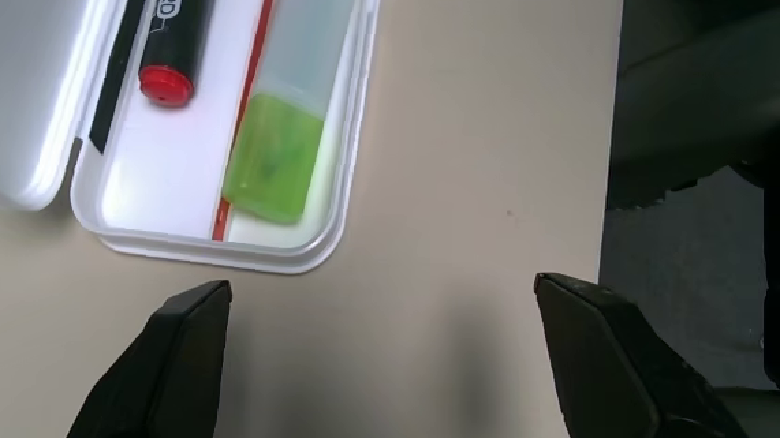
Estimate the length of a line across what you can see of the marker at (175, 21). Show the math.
True size ≈ 1.8 cm
Edge pixels: (154, 17), (207, 29)
Apparent size = sqrt((207 - 154)^2 + (29 - 17)^2) = 54 px
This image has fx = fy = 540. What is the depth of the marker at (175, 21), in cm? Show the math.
Depth = focal length * true size / apparent size = 540 * 1.8 / 54 = 18.0 cm
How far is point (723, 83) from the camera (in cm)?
32.4
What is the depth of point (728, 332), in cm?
95.0
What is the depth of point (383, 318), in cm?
17.4
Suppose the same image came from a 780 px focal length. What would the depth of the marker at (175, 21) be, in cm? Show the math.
Depth = focal length * true size / apparent size = 780 * 1.8 / 54 = 26.0 cm
